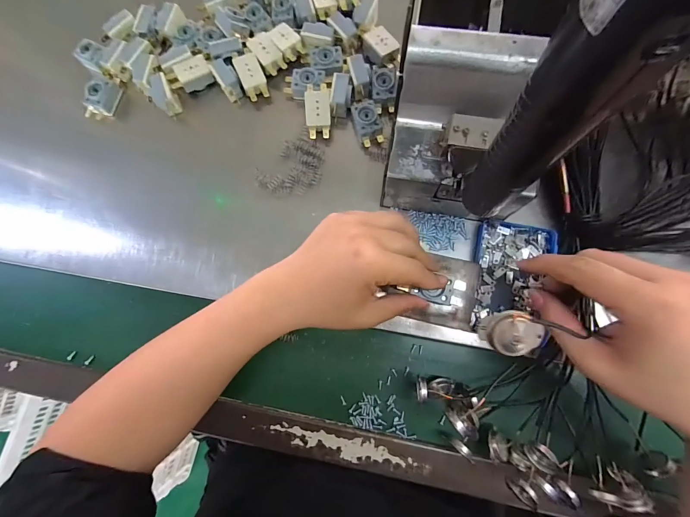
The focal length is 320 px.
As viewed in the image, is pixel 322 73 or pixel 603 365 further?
pixel 322 73

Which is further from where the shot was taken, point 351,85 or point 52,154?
point 52,154

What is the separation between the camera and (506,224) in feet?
1.05

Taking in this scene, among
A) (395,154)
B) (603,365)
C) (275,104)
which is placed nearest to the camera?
(603,365)

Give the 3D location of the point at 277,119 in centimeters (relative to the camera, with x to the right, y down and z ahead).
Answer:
(-8.4, -17.3, 39.4)

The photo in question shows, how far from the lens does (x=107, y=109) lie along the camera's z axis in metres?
0.38

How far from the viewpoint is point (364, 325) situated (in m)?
0.27

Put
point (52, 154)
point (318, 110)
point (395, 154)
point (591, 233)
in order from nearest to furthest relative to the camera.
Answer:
1. point (395, 154)
2. point (591, 233)
3. point (318, 110)
4. point (52, 154)

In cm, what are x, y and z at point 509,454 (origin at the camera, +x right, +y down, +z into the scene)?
(15.2, 18.2, 29.3)

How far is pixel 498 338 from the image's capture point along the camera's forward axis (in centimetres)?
17.9

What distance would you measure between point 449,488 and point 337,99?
413 mm

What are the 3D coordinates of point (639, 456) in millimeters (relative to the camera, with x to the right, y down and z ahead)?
(267, 180, 287)

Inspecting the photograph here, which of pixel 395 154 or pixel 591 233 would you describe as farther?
pixel 591 233

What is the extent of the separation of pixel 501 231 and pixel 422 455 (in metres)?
0.24

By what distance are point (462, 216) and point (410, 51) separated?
0.566ft

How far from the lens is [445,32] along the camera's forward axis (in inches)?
8.28

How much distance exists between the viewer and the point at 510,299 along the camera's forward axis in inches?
12.23

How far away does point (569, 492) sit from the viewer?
0.853 feet

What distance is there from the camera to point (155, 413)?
0.25 meters

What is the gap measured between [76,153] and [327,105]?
1.997ft

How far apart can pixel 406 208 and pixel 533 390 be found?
0.729ft

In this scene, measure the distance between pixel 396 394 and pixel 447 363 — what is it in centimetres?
6.3

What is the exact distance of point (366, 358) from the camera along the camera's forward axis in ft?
1.10
